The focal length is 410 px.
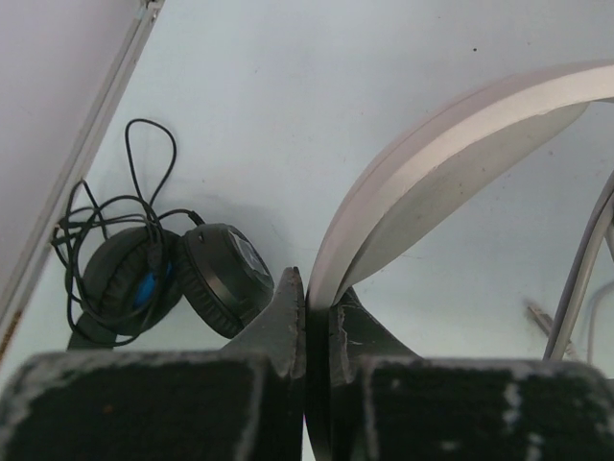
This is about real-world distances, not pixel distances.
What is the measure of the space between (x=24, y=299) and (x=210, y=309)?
0.268 m

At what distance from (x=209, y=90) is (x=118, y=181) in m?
0.157

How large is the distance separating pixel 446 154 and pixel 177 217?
40.4cm

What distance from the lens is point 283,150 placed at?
1.573 ft

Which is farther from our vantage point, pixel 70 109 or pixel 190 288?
pixel 70 109

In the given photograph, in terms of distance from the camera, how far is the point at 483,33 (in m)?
0.516

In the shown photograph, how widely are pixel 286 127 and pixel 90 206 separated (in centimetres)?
24.0

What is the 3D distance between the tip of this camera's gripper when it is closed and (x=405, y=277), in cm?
27.7

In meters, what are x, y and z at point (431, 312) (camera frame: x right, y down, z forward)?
(0.120, 0.079, 0.392)

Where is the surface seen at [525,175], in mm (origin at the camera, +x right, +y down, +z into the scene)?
(237, -60, 435)

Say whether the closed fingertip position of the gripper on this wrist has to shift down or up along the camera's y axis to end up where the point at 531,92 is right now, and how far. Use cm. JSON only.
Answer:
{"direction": "up", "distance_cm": 4.9}

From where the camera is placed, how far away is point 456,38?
51.7cm

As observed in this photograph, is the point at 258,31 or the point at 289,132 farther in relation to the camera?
the point at 258,31

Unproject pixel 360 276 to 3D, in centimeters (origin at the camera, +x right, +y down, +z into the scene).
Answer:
(1.5, 1.3, 11.5)

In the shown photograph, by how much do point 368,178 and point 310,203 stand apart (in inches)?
13.57

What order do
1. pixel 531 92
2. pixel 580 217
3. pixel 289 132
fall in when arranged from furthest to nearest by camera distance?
pixel 289 132 → pixel 580 217 → pixel 531 92

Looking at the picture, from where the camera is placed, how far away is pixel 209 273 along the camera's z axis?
329mm

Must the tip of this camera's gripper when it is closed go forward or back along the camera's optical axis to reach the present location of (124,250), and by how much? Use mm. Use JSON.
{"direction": "forward", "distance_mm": 194}

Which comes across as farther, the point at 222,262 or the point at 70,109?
the point at 70,109

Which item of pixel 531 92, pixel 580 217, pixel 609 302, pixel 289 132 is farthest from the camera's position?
pixel 289 132

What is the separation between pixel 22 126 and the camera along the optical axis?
492mm

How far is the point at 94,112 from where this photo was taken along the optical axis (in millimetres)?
575

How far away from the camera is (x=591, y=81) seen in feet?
0.297

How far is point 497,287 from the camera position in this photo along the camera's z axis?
1.292 ft

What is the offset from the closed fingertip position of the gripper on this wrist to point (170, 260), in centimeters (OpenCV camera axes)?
(-11.8, 0.7, 19.8)

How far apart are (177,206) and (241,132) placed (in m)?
0.115

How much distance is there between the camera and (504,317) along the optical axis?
0.383 metres
